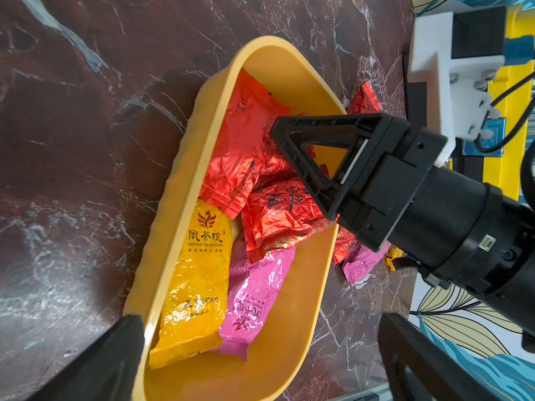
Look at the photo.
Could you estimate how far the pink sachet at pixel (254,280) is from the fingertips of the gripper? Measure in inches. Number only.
5.0
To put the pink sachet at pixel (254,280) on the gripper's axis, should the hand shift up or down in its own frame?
down
